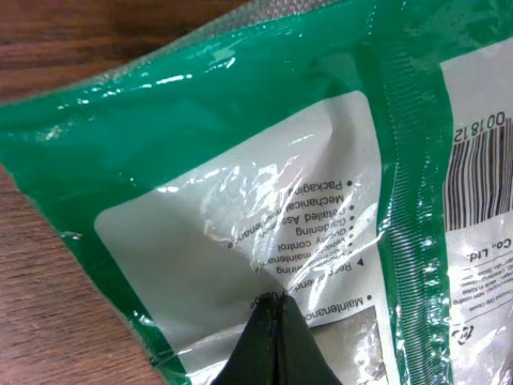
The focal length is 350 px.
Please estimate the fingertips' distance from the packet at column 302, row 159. 4.4 cm
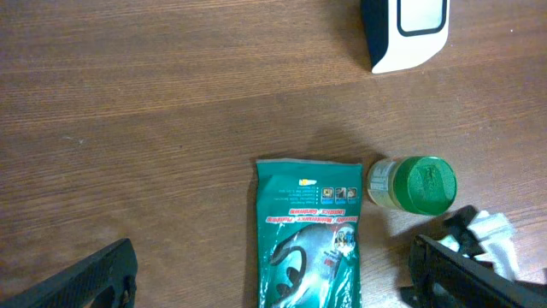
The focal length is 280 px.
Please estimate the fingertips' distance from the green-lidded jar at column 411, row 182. 25.3 cm
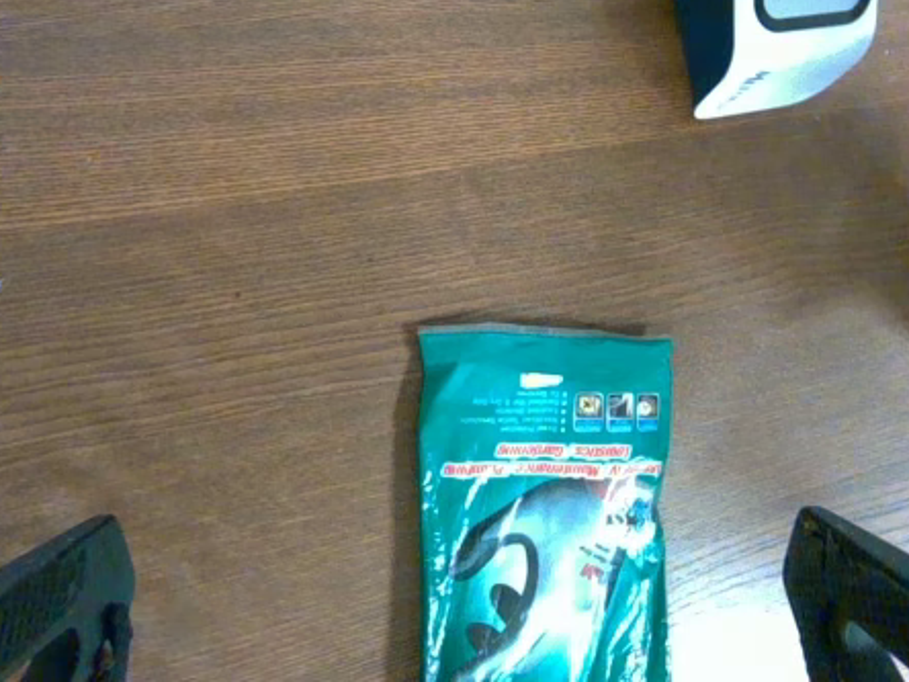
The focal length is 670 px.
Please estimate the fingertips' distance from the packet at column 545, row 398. 24.8 cm
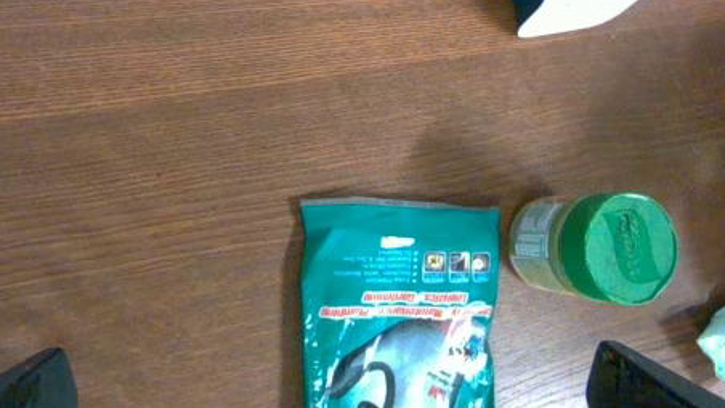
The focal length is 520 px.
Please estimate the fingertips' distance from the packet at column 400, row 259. 24.8 cm
